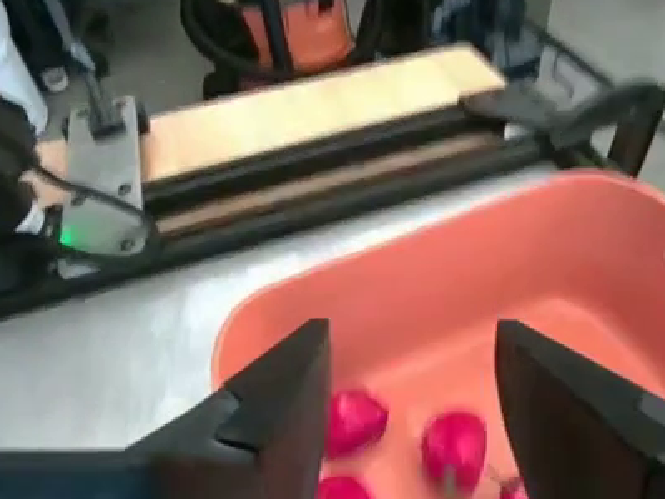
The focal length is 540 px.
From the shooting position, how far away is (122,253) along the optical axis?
0.328 metres

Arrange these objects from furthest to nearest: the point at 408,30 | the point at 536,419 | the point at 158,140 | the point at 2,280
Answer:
the point at 408,30, the point at 158,140, the point at 2,280, the point at 536,419

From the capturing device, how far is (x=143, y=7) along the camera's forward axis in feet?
8.808

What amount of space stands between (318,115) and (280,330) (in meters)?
0.249

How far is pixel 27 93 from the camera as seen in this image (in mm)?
1968

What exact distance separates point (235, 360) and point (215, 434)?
0.142 metres

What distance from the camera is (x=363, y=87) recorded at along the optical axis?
45.6 centimetres

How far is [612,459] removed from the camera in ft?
0.209

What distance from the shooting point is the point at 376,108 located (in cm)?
43.1

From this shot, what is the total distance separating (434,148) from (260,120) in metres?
0.142

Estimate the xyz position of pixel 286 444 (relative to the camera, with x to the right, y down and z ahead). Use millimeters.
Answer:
(-6, 25, 70)

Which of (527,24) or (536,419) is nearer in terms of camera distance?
(536,419)

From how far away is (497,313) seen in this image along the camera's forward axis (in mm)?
280

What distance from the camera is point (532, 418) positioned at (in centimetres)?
8.5

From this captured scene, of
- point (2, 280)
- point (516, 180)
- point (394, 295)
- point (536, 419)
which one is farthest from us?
point (516, 180)

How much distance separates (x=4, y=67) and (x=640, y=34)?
2246 millimetres

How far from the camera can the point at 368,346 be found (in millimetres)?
263

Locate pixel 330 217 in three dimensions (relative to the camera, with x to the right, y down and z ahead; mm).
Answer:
(-1, -21, 350)

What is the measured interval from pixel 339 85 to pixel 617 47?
6.106 ft

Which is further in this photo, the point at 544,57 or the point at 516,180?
the point at 544,57

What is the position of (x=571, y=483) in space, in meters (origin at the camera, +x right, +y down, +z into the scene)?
(0.034, 0.033, 0.074)

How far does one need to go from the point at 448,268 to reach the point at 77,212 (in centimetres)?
23.9

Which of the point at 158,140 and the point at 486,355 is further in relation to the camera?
the point at 158,140
